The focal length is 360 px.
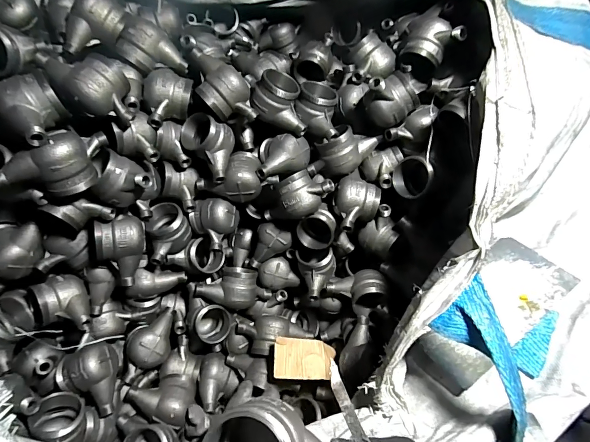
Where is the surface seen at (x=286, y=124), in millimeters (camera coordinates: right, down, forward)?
(-18, -186, 689)

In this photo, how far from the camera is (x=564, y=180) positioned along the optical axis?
2.096ft

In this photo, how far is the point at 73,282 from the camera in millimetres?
644

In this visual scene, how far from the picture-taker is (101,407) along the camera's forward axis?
0.625m

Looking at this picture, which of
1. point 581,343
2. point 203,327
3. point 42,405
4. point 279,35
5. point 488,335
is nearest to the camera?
point 488,335

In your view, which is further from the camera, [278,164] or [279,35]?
[279,35]

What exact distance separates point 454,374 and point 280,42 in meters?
0.900

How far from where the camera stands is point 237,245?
2.756ft

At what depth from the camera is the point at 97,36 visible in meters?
0.619

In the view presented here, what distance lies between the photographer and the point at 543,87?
1.753 ft

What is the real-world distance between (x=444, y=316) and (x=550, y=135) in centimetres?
31.2

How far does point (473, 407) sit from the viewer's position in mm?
504

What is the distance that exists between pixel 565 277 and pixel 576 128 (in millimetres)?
234

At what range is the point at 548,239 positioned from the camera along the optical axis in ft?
1.992

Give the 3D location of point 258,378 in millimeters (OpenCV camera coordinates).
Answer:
(-75, 316, 714)

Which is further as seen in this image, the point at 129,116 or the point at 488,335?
the point at 129,116

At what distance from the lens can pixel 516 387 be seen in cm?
41.9

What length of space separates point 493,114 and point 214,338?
65.3cm

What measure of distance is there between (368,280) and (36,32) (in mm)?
781

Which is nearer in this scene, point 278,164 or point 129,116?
point 129,116

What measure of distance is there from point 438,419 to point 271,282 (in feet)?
1.345

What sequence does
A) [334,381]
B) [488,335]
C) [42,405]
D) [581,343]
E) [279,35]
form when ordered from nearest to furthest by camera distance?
1. [334,381]
2. [488,335]
3. [581,343]
4. [42,405]
5. [279,35]

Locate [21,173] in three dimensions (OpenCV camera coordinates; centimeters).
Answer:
(-39.2, -6.7, 49.5)
